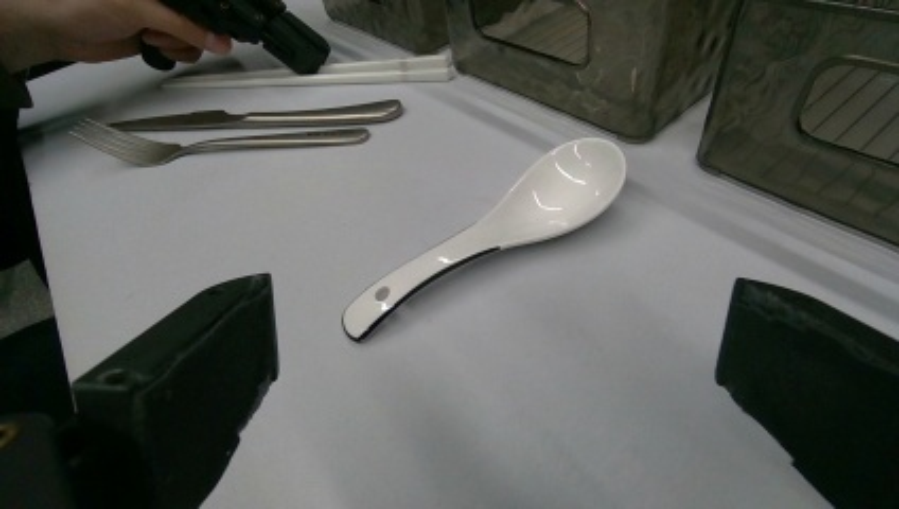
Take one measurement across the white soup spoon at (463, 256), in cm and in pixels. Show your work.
Physical span ≈ 13.2 cm
Endpoints: (348, 334), (620, 153)
Span in the image = √((620 − 348)² + (334 − 153)²) = 327 px
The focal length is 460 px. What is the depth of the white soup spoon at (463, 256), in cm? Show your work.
Distance from the camera = focal length × physical span ÷ span in the image = 460 × 13.2 ÷ 327 = 18.6 cm
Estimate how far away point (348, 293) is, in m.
0.196
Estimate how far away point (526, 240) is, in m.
0.187
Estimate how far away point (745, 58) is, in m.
0.172
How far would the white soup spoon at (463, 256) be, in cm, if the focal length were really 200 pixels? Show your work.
Distance from the camera = focal length × physical span ÷ span in the image = 200 × 13.2 ÷ 327 = 8.1 cm
